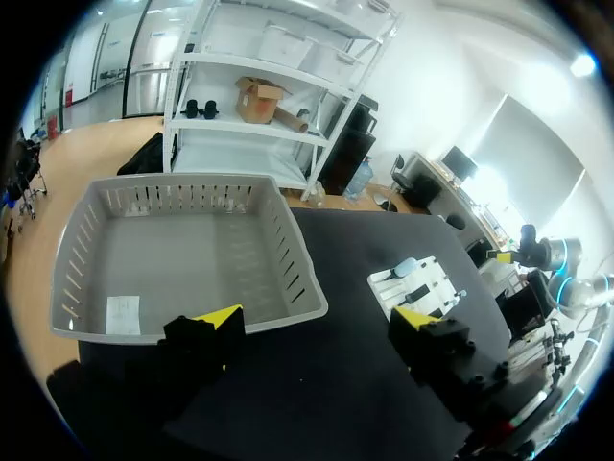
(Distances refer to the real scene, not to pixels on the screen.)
The vector from the spot at pixel column 268, row 225 to the spot at pixel column 298, row 305 has a length of 145 mm.
The spot at pixel column 402, row 326 is at a depth of 87 mm.
The actual distance between the spot at pixel column 343, row 121 and the spot at pixel column 326, row 136 is close to 458 mm.
The distance from the camera to the spot at pixel column 333, row 259 comes out to 366 mm.
Measured in 3D, the distance from the spot at pixel column 402, row 326 to the spot at pixel column 333, row 259 is 279 mm.
The difference in camera distance, the spot at pixel column 326, row 136 minus the spot at pixel column 343, row 121, is 437 mm.
From where the picture was taken, the spot at pixel column 268, row 225 is about 326 mm away.
The picture puts the spot at pixel column 298, row 305 at a depth of 245 mm.
